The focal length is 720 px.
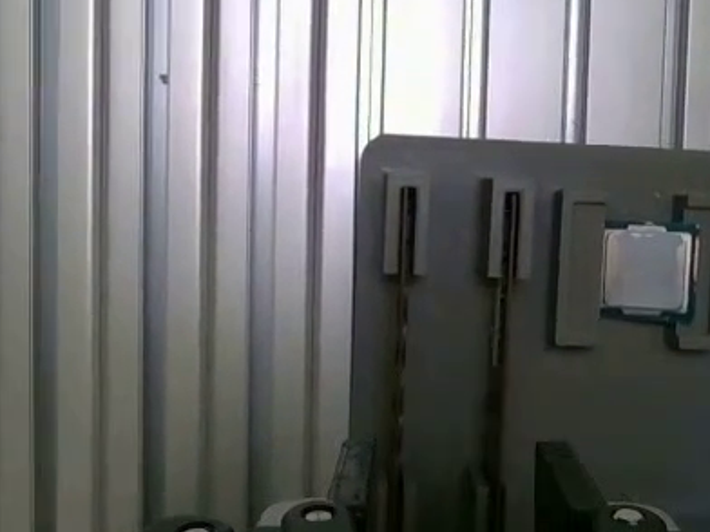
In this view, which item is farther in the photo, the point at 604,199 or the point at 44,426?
the point at 44,426

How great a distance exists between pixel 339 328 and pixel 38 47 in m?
0.151

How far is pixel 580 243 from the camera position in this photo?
25.7 cm

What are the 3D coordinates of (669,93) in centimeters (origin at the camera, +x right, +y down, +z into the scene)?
(12.2, -6.7, 26.8)

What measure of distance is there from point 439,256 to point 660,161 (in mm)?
91

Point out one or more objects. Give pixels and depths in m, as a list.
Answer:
- square processor chip (645, 272): 0.257 m
- grey fixture (623, 431): 0.270 m
- ram (500, 342): 0.266 m

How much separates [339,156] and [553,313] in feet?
0.327

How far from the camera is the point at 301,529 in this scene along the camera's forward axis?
0.360ft

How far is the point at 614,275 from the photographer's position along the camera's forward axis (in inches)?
10.21

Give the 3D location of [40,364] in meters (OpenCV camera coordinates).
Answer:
(-0.117, 0.037, 0.277)

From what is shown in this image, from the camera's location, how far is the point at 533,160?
0.261 metres

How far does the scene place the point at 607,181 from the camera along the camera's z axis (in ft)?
0.855

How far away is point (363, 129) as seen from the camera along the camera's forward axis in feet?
0.878

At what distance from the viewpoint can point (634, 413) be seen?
0.270m

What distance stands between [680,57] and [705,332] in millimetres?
107

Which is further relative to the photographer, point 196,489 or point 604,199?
point 196,489

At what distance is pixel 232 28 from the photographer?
0.869 ft
